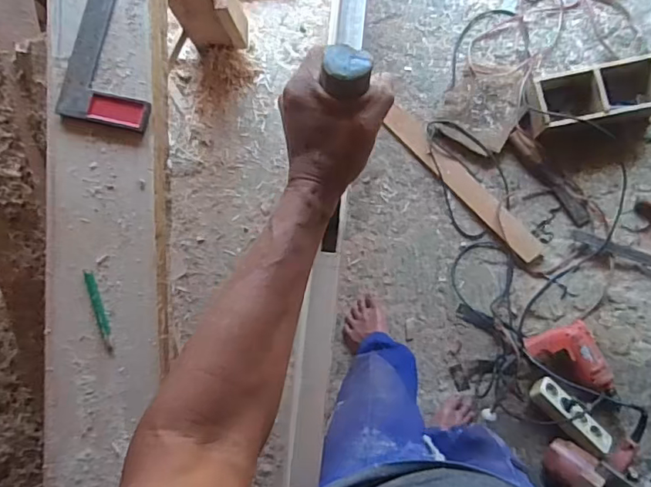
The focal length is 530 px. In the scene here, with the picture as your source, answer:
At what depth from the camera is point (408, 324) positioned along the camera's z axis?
1313 millimetres

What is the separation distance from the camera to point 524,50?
1353 mm

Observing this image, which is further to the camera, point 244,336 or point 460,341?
point 460,341

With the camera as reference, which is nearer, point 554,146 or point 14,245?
point 14,245

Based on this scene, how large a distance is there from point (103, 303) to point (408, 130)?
93.3 centimetres

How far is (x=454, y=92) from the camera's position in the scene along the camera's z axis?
134.5 cm

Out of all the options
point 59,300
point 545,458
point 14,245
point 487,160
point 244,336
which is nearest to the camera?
point 244,336

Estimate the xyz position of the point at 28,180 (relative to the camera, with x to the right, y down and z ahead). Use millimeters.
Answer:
(-524, -111, 930)

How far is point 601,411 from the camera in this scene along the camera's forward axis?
49.51 inches

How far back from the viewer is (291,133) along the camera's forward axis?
0.42 m

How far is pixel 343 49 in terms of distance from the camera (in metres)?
0.39

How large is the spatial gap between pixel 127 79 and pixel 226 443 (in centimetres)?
53.6

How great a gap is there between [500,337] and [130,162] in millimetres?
939

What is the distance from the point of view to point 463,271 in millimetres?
1305

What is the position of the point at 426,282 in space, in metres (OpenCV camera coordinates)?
(0.252, 0.097, 1.320)

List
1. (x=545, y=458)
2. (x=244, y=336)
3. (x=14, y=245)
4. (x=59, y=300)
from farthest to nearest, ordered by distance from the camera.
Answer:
1. (x=545, y=458)
2. (x=14, y=245)
3. (x=59, y=300)
4. (x=244, y=336)

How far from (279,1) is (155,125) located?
2.913ft

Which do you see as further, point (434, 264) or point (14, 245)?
point (434, 264)

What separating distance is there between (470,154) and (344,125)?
3.266ft

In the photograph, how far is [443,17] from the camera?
1.39 metres

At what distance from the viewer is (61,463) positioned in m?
0.67

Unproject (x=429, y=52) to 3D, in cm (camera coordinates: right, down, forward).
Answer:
(27.2, -50.3, 138.5)

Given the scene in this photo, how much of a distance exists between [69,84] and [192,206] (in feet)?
2.25
